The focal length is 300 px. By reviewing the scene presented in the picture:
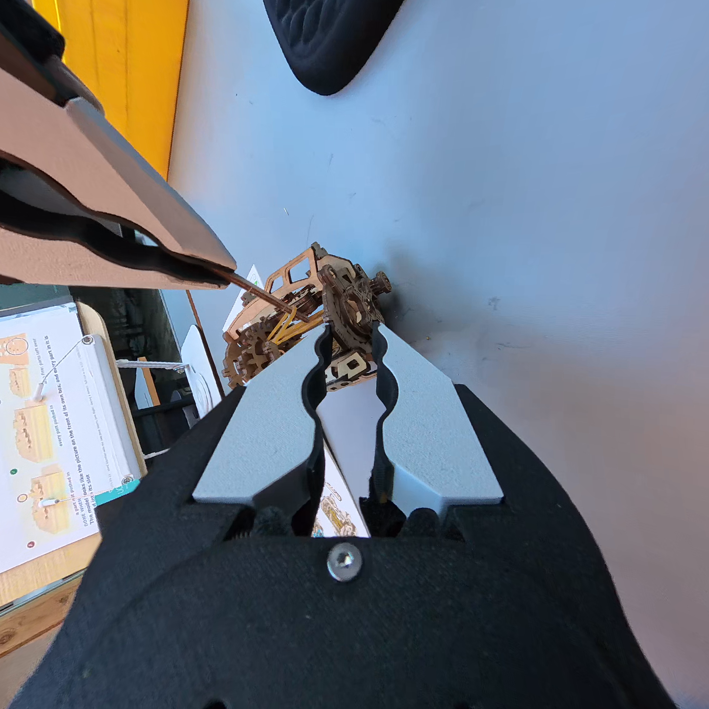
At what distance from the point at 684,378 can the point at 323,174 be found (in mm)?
216

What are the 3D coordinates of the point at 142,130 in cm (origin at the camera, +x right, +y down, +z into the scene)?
(-26.6, -28.2, 37.4)

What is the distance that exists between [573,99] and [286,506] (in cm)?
16.3

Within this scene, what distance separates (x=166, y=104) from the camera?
36.1 cm

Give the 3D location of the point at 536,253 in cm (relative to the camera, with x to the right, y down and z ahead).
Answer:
(7.6, -4.2, 12.4)

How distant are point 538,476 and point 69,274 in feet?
0.513

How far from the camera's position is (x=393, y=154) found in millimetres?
164

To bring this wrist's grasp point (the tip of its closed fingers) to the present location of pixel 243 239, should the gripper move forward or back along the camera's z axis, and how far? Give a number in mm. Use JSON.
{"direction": "forward", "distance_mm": 160}

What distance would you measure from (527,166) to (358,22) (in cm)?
11.4

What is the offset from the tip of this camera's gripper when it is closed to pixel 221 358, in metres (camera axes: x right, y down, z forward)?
(-0.195, 0.020, 0.286)

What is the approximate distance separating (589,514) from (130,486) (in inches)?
15.51

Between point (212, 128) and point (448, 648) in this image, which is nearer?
point (448, 648)

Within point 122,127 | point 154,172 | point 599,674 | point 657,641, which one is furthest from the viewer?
point 122,127

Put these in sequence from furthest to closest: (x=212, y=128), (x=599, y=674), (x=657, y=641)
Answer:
(x=212, y=128), (x=657, y=641), (x=599, y=674)

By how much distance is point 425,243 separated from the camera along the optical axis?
0.526ft

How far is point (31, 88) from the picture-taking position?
0.074 meters

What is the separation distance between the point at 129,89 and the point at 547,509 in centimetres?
51.1

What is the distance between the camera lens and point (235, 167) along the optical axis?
294 mm

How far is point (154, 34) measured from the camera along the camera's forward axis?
0.983 feet

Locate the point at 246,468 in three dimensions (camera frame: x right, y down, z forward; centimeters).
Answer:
(-2.5, 2.7, 7.0)

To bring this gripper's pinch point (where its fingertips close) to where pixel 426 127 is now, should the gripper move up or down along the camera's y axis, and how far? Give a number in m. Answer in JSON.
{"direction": "up", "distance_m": 0.098}

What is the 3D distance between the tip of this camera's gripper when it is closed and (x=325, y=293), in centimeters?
2.4

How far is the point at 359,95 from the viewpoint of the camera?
17.2 cm

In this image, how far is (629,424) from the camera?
0.372 ft

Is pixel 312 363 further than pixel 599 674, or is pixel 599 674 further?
pixel 312 363

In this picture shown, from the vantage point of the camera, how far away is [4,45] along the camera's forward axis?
68 mm
